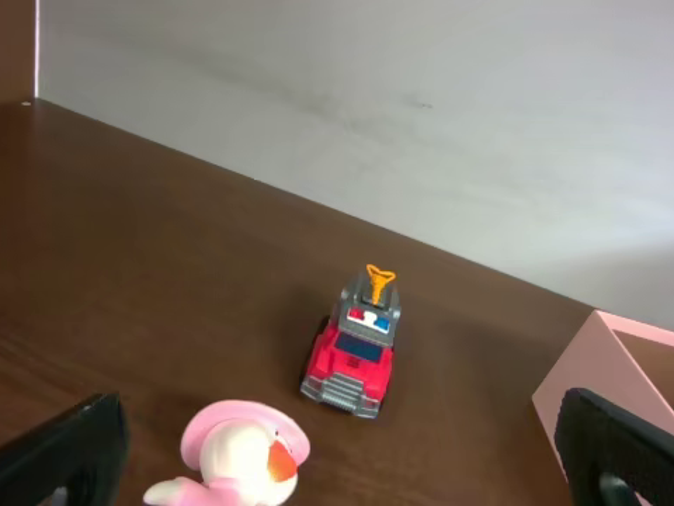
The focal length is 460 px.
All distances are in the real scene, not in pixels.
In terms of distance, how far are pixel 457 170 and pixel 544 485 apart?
1.236 ft

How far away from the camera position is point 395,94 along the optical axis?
56.2 cm

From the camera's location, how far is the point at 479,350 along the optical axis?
448 millimetres

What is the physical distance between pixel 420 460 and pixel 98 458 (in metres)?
0.269

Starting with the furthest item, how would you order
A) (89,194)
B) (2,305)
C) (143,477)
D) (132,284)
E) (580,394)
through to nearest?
(89,194), (132,284), (2,305), (143,477), (580,394)

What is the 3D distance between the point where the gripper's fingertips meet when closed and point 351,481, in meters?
0.216

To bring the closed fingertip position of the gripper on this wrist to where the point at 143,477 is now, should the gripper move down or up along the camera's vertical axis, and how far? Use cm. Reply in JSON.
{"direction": "down", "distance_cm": 8.8}

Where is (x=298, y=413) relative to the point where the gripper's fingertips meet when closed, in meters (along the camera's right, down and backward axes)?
(-0.027, 0.077, -0.220)

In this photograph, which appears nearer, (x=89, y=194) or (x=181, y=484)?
(x=181, y=484)

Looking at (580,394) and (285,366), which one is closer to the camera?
(580,394)

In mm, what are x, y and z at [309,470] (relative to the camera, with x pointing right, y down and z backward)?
(-17, 134, -280)

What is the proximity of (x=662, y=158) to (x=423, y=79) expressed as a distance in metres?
0.297

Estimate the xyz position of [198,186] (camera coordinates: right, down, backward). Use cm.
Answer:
(-17.3, -8.3, -57.4)

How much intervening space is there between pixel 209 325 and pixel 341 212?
31.5 cm

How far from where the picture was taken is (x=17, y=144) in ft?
1.737

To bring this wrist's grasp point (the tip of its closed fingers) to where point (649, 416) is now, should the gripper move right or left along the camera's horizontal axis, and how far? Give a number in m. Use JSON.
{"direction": "right", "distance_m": 0.189}

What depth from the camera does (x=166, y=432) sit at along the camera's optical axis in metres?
0.274

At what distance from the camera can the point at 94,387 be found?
285 mm

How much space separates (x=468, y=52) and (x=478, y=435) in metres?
0.415

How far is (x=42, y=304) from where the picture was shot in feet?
1.087

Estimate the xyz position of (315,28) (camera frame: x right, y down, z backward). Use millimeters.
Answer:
(-26, -271, -551)

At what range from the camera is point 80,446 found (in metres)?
0.080

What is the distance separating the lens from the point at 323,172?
24.49 inches

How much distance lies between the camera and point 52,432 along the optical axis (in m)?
0.074

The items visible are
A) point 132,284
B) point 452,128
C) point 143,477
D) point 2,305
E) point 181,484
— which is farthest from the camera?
point 452,128

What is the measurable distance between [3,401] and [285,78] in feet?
1.515

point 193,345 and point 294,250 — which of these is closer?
point 193,345
